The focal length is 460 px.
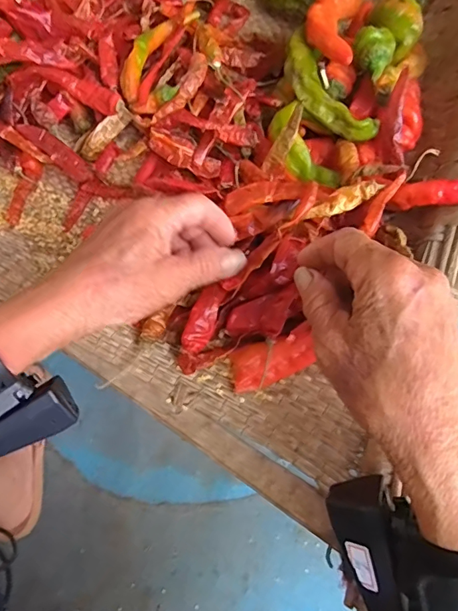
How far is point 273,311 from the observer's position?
0.33 m

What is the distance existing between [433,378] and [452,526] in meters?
0.06

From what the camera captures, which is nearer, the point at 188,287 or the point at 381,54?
the point at 188,287

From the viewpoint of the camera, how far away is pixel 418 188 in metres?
0.33

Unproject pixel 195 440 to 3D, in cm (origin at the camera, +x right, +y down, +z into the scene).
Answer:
(-2.3, 9.4, 32.3)

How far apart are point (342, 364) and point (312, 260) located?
0.07 meters

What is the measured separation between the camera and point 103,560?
0.66 meters

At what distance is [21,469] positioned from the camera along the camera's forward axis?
62.2 cm

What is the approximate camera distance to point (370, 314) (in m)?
0.21

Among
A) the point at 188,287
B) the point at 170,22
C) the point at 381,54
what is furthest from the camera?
the point at 170,22

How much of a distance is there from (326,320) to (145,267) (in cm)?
10.7

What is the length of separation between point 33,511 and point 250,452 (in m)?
0.48

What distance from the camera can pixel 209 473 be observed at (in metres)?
0.70

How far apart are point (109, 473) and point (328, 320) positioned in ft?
1.85

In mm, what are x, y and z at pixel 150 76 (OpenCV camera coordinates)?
(-70, -203, 410)

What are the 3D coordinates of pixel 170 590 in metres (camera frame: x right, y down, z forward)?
(-0.081, 0.391, 0.637)

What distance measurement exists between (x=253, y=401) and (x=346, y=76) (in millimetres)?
283

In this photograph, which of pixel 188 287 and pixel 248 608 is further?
pixel 248 608

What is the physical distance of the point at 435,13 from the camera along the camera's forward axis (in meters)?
0.46

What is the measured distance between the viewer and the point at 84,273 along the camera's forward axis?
258 mm

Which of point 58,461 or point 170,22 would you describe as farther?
point 58,461

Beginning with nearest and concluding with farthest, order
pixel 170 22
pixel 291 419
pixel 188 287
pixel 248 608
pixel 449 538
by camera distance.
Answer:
1. pixel 449 538
2. pixel 188 287
3. pixel 291 419
4. pixel 170 22
5. pixel 248 608

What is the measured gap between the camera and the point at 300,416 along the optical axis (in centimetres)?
32.7
